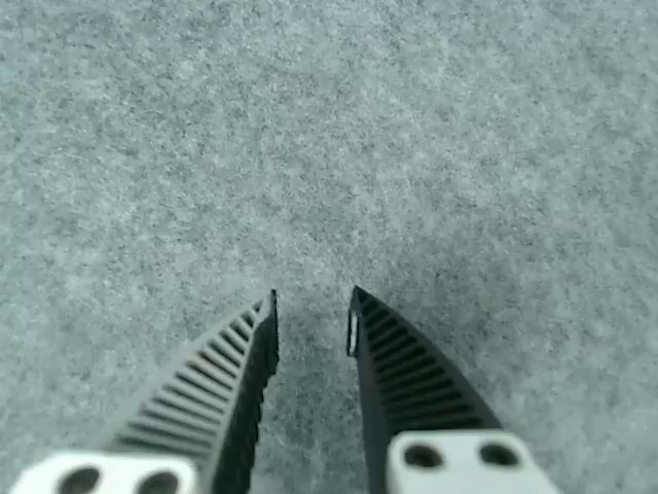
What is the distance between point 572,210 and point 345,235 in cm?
8.4

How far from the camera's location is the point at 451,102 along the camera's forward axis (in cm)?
16.6

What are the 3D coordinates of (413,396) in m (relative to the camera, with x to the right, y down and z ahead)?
(0.017, 0.029, 0.086)

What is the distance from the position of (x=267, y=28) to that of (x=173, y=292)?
0.308ft

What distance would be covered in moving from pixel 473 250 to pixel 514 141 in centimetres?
4.2

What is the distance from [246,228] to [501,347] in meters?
0.098

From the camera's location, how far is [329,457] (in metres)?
0.156

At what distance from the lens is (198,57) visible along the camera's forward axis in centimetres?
15.7

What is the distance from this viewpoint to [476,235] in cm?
16.5

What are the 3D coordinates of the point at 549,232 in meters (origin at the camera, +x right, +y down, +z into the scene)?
(0.082, -0.003, 0.169)

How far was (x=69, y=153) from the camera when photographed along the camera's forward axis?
0.493ft

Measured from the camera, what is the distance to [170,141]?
0.506 ft

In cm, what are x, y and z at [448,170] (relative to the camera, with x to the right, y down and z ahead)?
(4.4, -2.5, 16.5)

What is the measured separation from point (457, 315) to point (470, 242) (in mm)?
26

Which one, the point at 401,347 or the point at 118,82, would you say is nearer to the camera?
the point at 401,347

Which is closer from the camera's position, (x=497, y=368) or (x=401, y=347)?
(x=401, y=347)

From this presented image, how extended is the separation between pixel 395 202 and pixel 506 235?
4.2cm

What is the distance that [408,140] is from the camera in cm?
16.3

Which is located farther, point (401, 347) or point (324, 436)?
point (324, 436)

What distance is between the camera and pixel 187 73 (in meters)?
0.156

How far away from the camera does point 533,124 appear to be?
0.170m
